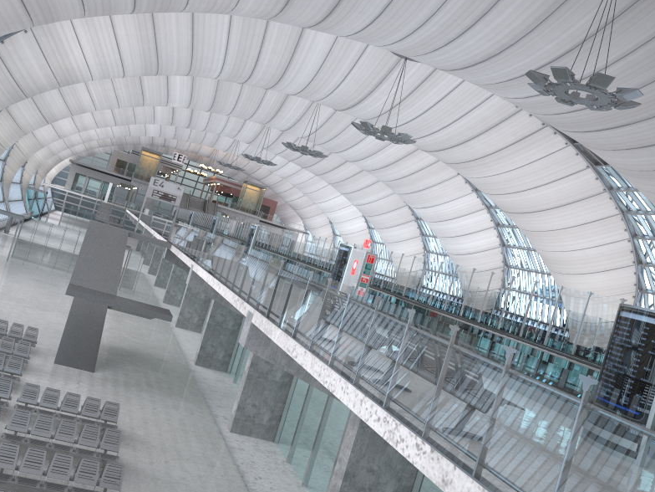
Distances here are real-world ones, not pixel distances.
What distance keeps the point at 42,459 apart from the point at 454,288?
11.1 meters

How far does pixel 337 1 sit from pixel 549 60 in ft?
31.4

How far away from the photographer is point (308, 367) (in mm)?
10274

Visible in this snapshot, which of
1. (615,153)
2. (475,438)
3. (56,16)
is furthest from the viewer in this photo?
(615,153)

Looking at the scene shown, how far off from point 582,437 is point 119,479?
1315 centimetres

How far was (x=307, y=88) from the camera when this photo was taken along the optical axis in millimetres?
49678

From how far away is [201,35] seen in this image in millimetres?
43674

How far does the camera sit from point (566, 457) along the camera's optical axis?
490 cm

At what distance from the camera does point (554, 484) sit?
493 centimetres

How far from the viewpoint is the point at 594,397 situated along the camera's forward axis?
4.81 m

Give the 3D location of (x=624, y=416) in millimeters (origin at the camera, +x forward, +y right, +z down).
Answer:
(4522, 1788, 1024)

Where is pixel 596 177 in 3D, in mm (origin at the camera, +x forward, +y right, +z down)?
(49909, 17996, -4557)

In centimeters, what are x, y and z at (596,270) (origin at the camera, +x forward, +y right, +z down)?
(5548, 1991, 182)

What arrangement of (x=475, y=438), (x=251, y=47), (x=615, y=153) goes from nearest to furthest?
(x=475, y=438) → (x=615, y=153) → (x=251, y=47)

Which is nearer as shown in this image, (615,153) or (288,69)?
(615,153)

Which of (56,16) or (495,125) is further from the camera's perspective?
(495,125)

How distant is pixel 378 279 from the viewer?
25619 millimetres

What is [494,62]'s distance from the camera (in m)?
33.6

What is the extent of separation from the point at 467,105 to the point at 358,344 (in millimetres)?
41028

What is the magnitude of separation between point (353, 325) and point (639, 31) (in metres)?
25.4

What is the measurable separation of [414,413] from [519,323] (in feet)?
34.7

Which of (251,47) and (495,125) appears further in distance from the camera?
(495,125)

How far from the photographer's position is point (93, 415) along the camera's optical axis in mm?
19777
